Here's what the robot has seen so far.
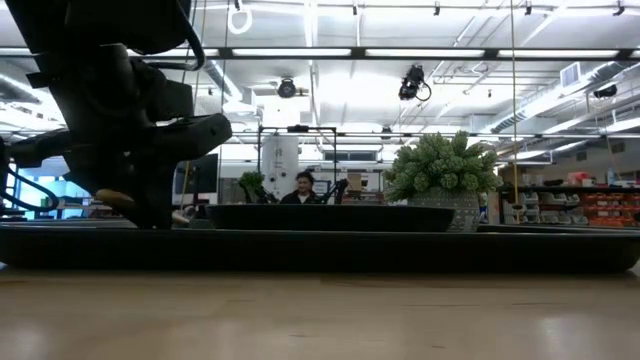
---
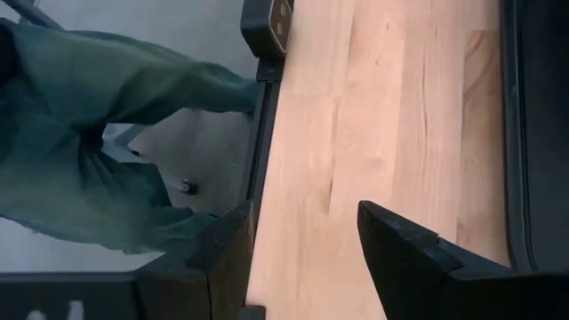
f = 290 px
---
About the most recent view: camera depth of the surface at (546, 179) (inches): 8
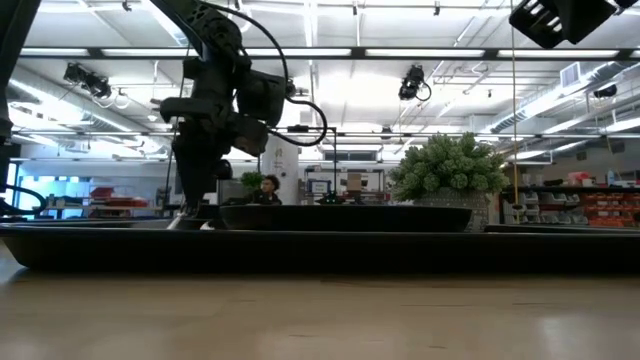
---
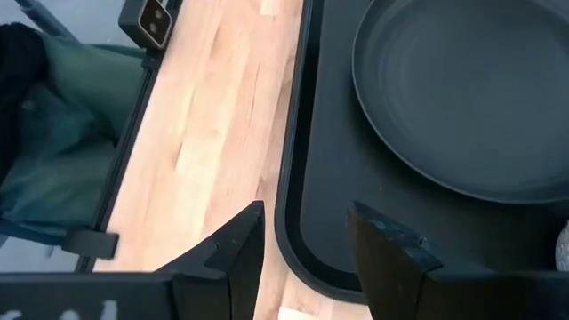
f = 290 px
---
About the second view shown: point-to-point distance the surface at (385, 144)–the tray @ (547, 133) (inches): 4
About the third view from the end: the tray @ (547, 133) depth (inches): 8
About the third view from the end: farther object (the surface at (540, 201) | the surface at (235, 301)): surface at (540, 201)
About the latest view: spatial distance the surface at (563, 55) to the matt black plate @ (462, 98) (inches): 4
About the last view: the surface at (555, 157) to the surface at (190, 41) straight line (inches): 15
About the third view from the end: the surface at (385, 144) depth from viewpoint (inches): 9
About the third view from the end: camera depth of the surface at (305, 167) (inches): 9
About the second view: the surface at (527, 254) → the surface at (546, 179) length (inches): 2
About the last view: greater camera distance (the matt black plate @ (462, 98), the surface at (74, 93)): surface at (74, 93)
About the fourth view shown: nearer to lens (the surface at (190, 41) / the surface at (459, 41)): surface at (459, 41)
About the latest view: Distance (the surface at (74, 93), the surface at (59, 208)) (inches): 9
